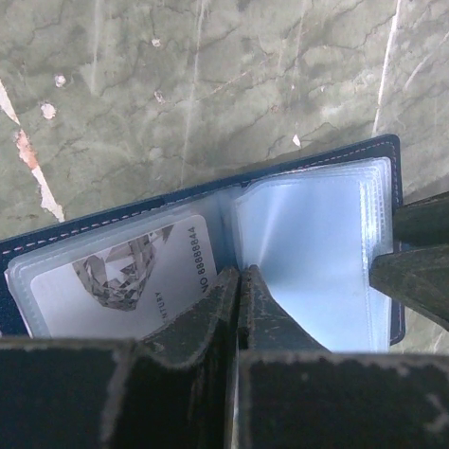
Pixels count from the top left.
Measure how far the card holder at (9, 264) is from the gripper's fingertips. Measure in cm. 7.3 cm.
